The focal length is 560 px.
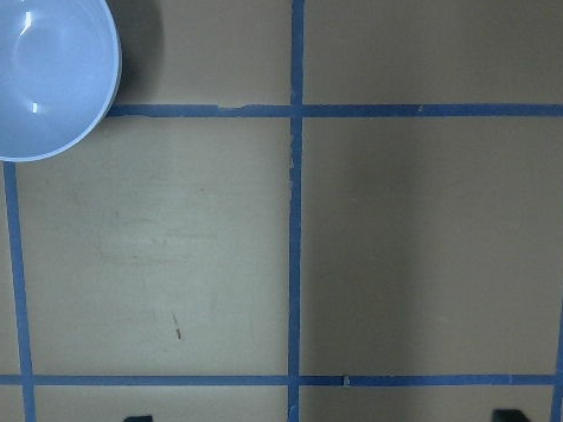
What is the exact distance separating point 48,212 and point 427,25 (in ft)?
1.198

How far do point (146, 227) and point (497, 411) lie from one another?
401 mm

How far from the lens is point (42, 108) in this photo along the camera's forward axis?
47.1 cm

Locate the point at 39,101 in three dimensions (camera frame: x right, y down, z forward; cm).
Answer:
(-20.4, -9.3, 47.1)

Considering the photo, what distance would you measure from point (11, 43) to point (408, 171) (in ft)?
1.146

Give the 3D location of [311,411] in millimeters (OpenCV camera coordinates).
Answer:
(29, 199, 544)

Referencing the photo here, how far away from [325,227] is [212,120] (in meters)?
0.136

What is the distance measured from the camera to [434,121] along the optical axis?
0.476 m

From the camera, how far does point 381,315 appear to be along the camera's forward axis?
1.704ft

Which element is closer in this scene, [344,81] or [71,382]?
[344,81]

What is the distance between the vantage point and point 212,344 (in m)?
0.526

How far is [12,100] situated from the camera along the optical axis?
46.7 cm

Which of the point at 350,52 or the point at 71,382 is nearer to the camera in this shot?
the point at 350,52

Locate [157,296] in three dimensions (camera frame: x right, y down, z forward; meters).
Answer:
(-0.116, 0.080, 0.515)

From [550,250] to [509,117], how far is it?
12.9 centimetres

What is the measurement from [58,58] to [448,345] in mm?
433

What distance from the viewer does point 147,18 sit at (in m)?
0.458

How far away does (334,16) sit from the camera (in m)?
0.457

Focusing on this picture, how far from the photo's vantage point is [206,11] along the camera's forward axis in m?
0.456

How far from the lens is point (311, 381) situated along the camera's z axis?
1.753ft

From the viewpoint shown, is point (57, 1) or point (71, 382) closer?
point (57, 1)
